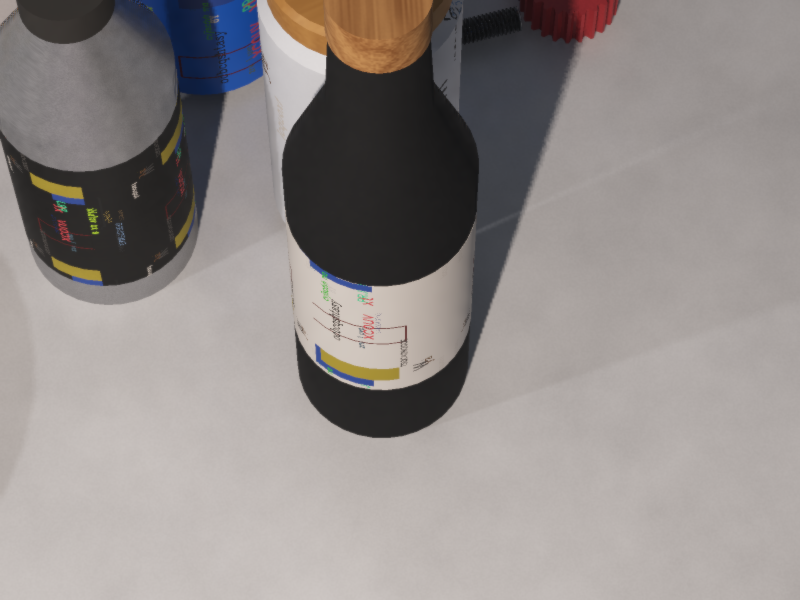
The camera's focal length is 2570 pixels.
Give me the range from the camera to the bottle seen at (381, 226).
Around 75.9 centimeters
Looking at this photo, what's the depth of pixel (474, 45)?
Around 96.2 centimeters
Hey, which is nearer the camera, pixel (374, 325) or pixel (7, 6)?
Pixel (374, 325)
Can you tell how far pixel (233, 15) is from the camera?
Around 90.4 centimeters
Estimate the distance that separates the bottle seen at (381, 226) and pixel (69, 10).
Around 11.7 centimeters
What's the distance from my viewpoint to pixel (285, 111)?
Around 84.2 centimeters
